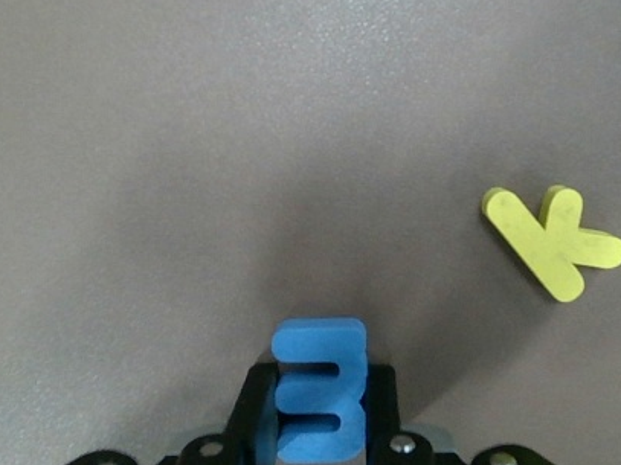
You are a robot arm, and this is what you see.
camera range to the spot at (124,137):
15 cm
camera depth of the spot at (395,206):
15 cm
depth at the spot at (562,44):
14 cm
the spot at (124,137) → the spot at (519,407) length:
13 cm
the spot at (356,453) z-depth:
15 cm
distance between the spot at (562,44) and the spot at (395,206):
6 cm
